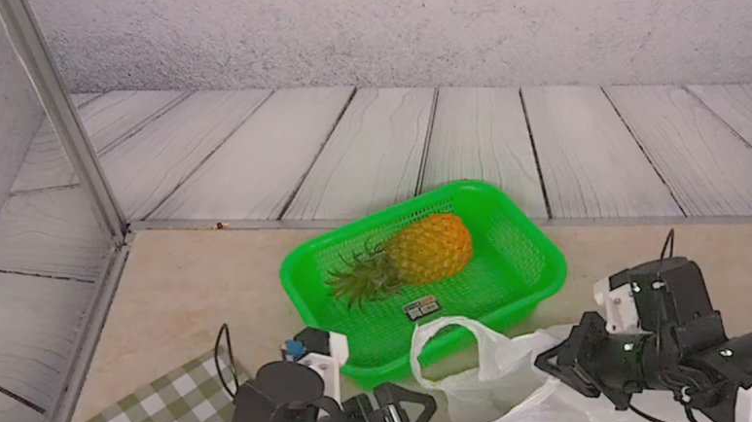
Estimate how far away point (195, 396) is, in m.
1.011
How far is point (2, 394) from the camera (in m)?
0.948
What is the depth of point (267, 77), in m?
1.069
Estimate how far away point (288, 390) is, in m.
0.584
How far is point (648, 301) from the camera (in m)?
0.680
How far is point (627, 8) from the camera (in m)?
0.990
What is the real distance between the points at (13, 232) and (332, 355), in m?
0.545
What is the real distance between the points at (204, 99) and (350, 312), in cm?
38.4
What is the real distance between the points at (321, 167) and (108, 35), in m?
0.357
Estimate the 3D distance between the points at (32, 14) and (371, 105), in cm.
46.9
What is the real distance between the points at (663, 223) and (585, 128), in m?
0.244
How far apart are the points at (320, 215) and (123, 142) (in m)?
0.332
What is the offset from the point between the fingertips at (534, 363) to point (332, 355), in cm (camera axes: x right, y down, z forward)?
-21.6, -2.3, -12.9
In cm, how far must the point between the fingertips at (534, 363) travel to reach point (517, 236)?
31.5
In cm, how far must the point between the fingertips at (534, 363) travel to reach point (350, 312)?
36.1
